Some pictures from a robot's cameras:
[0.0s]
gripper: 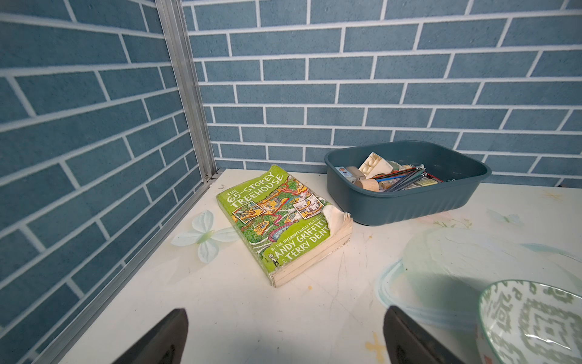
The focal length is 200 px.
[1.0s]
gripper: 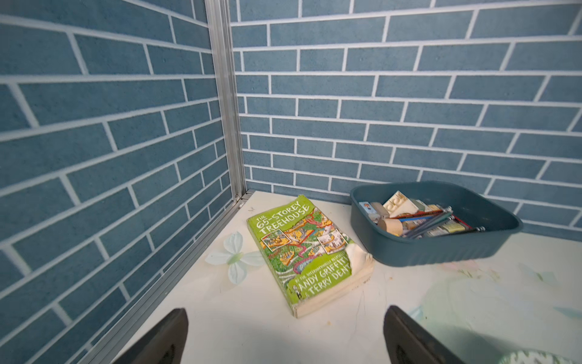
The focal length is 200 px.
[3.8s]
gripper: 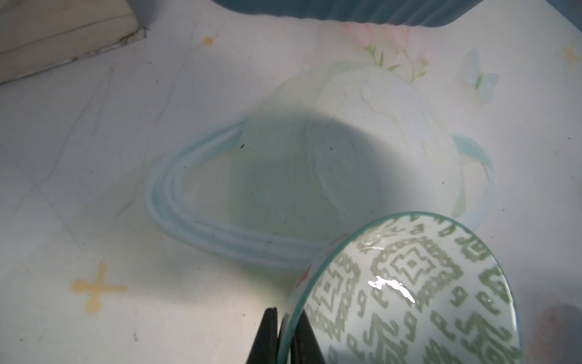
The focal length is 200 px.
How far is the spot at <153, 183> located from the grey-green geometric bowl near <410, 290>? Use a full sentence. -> The distance separating the spot at <153, 183> and the grey-green geometric bowl near <410, 290> is roughly 0.158 m.
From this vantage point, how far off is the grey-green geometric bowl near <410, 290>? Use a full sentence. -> Looking through the camera, the grey-green geometric bowl near <410, 290> is about 0.119 m away.
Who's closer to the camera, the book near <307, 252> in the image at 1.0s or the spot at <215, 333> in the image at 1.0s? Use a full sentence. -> Between the book near <307, 252> in the image at 1.0s and the spot at <215, 333> in the image at 1.0s, the one closer to the camera is the spot at <215, 333> in the image at 1.0s.
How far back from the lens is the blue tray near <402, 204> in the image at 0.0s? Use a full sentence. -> The image puts the blue tray near <402, 204> in the image at 0.0s at a depth of 0.295 m.
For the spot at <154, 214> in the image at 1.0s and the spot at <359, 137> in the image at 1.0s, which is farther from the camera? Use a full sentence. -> Ranking the spot at <154, 214> in the image at 1.0s and the spot at <359, 137> in the image at 1.0s by depth, the farther comes out as the spot at <359, 137> in the image at 1.0s.
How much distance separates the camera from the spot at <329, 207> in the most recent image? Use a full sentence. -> Along the camera's viewing axis, the spot at <329, 207> in the most recent image is 0.142 m out.
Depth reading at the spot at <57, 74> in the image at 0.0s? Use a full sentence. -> The distance from the camera to the spot at <57, 74> in the image at 0.0s is 0.237 m.
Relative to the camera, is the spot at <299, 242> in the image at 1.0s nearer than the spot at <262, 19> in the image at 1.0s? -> yep
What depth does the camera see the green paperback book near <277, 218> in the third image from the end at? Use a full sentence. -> Along the camera's viewing axis, the green paperback book near <277, 218> in the third image from the end is 0.298 m out.
